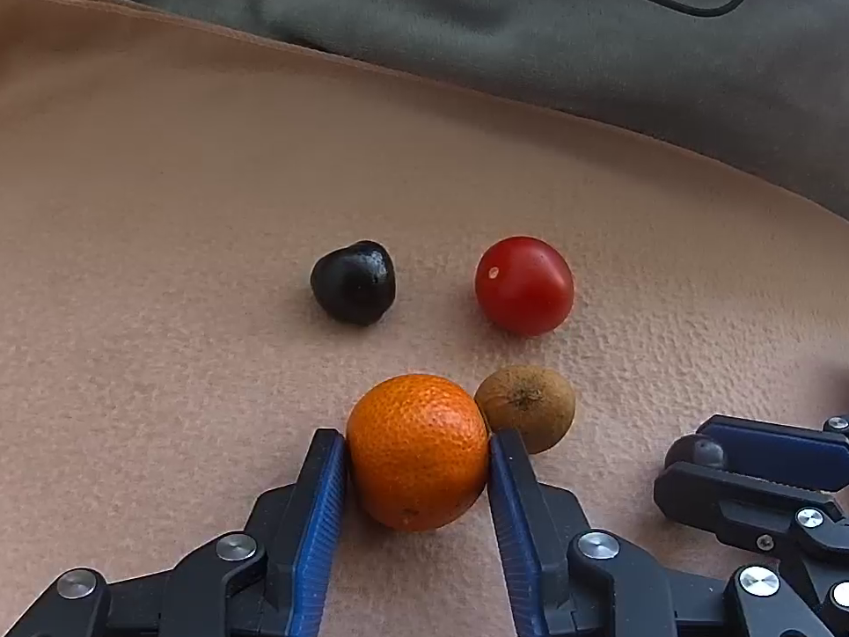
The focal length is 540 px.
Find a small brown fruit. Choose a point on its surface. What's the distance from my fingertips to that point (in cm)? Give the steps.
Where the fingertips would meet: at (416, 446), depth ≈ 13.1 cm
Small brown fruit: at (528, 406), depth ≈ 13.6 cm
Forward = object depth - fingertip depth = 13.6 - 13.1 = 0.5 cm
Right of the fingertips ≈ 2.9 cm
Down from the fingertips ≈ -0.9 cm
Total distance = sqrt(forward^2 + right^2 + down^2) = sqrt(0.5^2 + 2.9^2 + (-0.9)^2) = 3.1 cm
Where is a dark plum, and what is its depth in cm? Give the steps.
Pixel: (353, 280)
Edges: (341, 247), (370, 326)
Apparent size = sqrt((370 - 341)^2 + (326 - 247)^2) = 84 px
Physical size ≈ 2.4 cm
Depth = focal length * physical size / apparent size = 540 * 2.4 / 84 = 15.4 cm
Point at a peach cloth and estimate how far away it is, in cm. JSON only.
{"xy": [76, 250], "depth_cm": 14.6}
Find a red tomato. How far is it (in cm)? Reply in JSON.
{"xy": [524, 283], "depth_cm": 16.3}
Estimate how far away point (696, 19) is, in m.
0.22
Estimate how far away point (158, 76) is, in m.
0.21
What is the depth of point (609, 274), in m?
0.21
